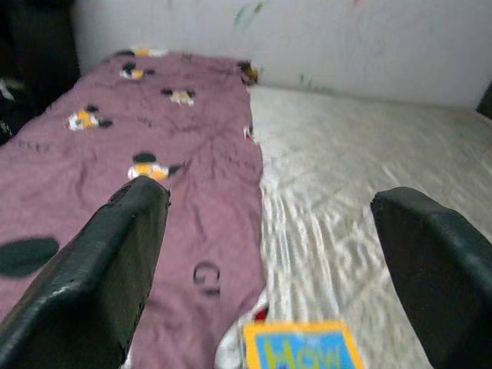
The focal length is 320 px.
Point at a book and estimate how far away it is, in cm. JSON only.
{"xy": [304, 347], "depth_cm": 43.7}
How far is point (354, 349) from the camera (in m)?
0.45
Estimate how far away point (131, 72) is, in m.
1.18
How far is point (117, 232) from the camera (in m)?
0.07
